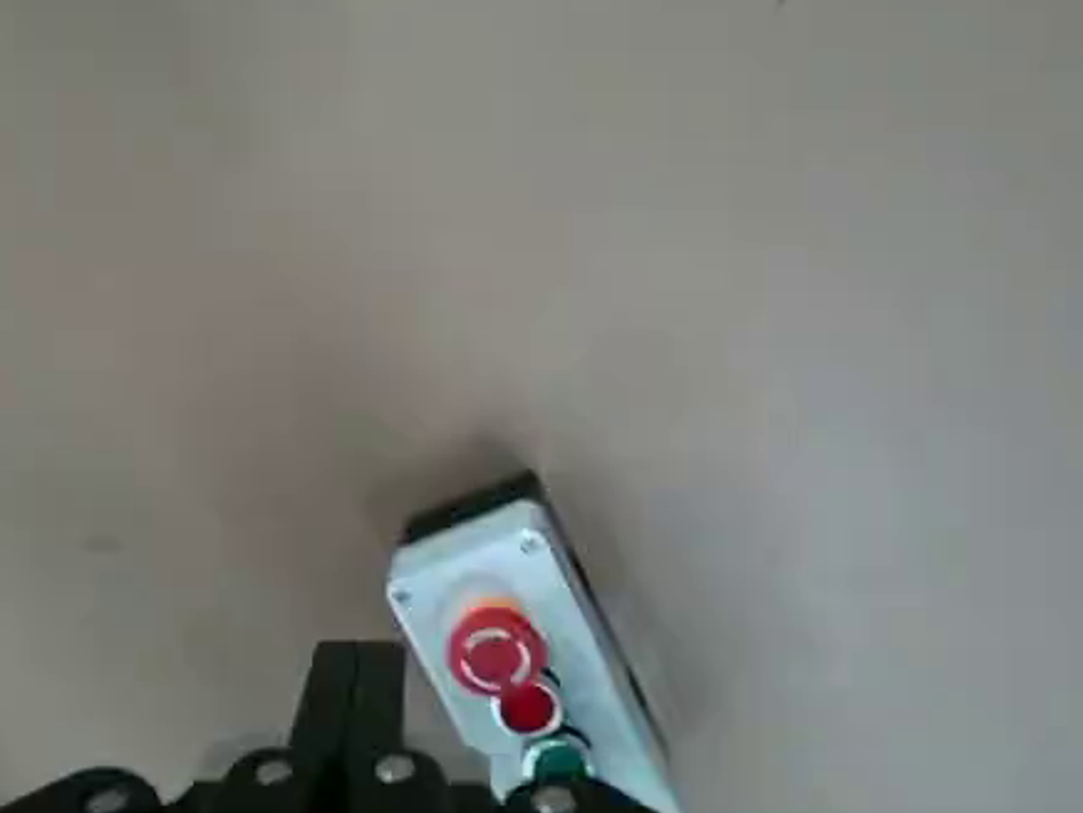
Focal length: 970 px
**Question:** Does the large red button at x=496, y=653 have a width larger than 5 cm?
A: No B: Yes
**Answer:** A

**Question:** I'd like the distance from the camera to the large red button at x=496, y=653.
A: 57.3 cm B: 85.2 cm C: 38.5 cm D: 25.9 cm
**Answer:** C

